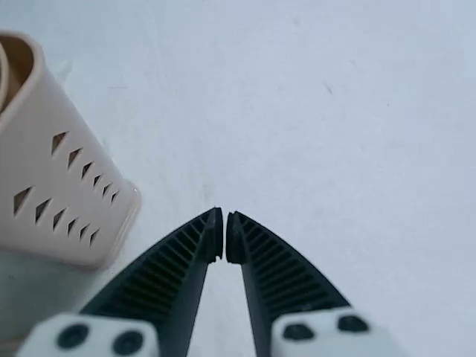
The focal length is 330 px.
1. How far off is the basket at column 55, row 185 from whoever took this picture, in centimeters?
roughly 14.5 cm
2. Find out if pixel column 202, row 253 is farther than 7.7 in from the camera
nope
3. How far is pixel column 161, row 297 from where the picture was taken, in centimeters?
roughly 8.7 cm
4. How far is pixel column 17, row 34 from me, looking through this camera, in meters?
roughly 0.108 m
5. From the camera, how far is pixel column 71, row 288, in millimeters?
roughly 237 mm
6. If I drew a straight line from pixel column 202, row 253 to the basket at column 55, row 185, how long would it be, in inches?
roughly 3.0 in
